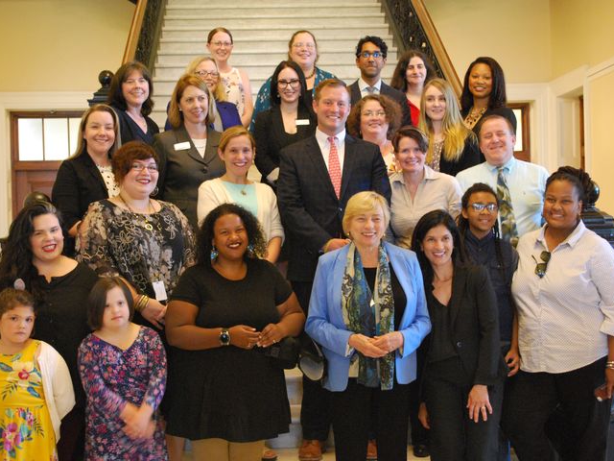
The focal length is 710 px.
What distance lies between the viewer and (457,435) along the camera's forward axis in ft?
9.92

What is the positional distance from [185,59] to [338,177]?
167 inches

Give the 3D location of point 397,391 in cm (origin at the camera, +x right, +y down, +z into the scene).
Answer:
(38, 68, 303)

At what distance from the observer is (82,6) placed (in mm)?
8512

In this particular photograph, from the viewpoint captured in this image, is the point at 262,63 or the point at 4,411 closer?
the point at 4,411

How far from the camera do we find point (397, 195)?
3673 mm

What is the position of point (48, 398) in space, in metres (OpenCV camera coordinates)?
(-1.05, 0.68, 2.85)

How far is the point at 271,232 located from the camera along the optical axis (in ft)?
12.0

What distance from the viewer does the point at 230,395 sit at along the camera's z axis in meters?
2.88

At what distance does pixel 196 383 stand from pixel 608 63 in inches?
238

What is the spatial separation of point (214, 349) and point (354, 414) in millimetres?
666

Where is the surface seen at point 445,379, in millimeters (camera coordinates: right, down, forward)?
(591, 636, 3053)

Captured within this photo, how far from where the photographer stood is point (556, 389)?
320 centimetres

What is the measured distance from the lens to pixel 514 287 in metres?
3.23

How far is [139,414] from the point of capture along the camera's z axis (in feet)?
9.24

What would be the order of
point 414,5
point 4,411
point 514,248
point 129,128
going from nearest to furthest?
point 4,411 → point 514,248 → point 129,128 → point 414,5

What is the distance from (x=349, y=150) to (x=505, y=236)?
883 millimetres

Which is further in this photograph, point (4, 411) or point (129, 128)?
point (129, 128)

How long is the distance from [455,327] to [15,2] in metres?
7.33

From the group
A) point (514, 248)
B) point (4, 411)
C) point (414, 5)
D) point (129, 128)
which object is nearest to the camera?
point (4, 411)

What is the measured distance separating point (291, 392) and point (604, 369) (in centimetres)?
177

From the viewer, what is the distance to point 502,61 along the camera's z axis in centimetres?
875
